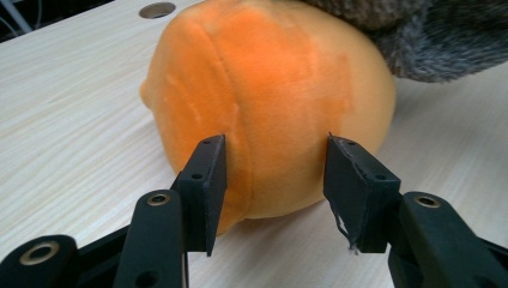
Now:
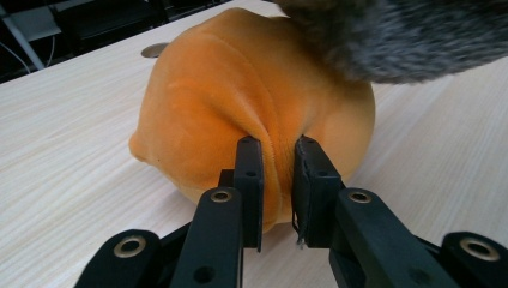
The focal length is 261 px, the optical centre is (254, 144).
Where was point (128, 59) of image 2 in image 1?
[126, 20]
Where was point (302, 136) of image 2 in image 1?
moved
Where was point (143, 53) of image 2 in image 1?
[141, 13]
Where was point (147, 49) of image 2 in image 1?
[146, 9]
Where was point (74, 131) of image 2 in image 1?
[76, 95]
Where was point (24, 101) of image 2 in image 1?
[19, 64]
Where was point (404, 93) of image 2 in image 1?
hidden
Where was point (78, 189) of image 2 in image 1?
[86, 153]
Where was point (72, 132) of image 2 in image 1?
[74, 96]
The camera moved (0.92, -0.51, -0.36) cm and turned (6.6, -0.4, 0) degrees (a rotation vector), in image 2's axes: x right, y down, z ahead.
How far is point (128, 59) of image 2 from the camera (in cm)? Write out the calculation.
Same point in image 1: (126, 20)
Lens distortion: small
With the camera's turn undone = (126, 20) rotated by (-6.6, 0.4, 0) degrees = (134, 55)
Parallax in x = 134 − 128 = 6 px, too small to triangulate
Depth by eye ≈ 35.8 cm
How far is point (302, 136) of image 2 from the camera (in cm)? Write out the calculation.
Same point in image 1: it moved, so can't triangulate
Depth by eye ≈ 11.0 cm
